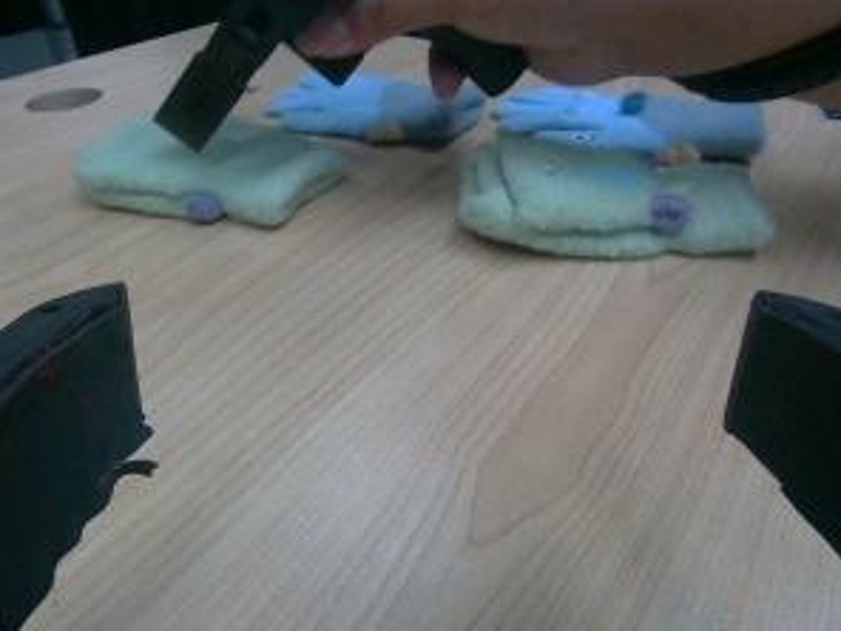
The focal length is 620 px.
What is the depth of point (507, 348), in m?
0.196
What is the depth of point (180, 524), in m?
0.147
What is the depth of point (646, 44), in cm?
20.7
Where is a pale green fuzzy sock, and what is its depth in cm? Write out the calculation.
Pixel: (259, 169)
Edge pixels: (78, 163), (341, 176)
Size in pixels = sqrt((341 - 78)^2 + (176 - 163)^2) = 263 px
Real size: about 11.8 cm
Depth = focal length * real size / size in pixels = 620 * 11.8 / 263 = 27.8 cm
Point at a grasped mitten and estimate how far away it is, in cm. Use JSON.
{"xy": [382, 112], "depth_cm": 34.1}
